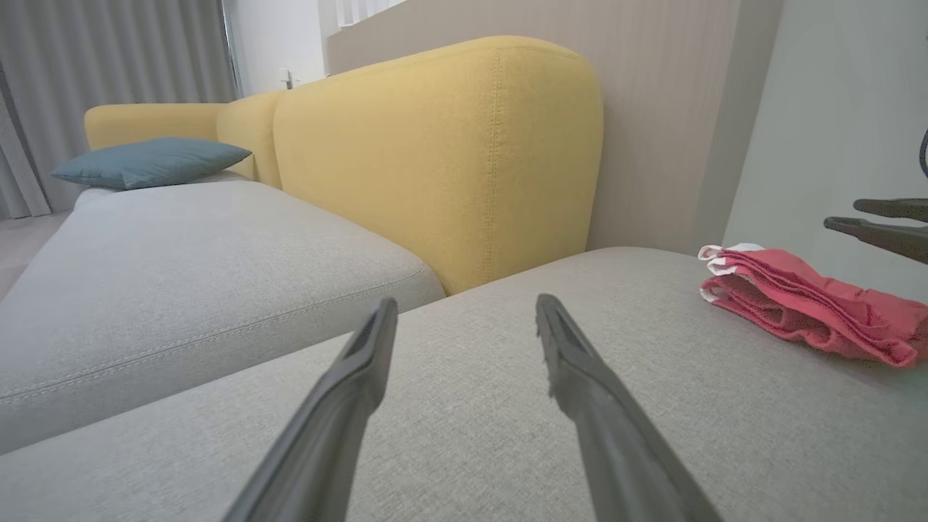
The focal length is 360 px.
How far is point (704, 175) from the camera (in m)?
0.57
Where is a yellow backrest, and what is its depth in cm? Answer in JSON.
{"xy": [436, 159], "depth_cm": 57.0}
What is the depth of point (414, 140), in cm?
60.7
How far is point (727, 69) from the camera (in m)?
0.51
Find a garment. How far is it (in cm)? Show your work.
Location: (805, 305)
Edge pixels: (799, 340), (823, 277)
Apparent size = sqrt((823 - 799)**2 + (340 - 277)**2) = 67 px
True size ~ 5.3 cm
Depth = focal length * true size / apparent size = 360 * 5.3 / 67 = 28.5 cm
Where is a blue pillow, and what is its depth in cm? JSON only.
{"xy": [145, 161], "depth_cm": 113.5}
